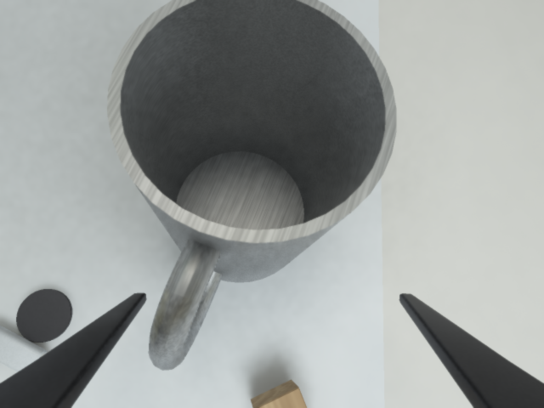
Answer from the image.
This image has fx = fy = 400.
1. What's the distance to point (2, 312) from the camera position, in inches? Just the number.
7.2
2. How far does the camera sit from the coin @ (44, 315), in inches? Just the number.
7.2
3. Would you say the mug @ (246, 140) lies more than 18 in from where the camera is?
no
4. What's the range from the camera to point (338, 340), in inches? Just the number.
7.7
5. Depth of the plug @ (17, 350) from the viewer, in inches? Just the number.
6.8
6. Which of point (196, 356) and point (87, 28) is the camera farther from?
point (87, 28)
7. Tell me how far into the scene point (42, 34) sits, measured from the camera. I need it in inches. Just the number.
8.8
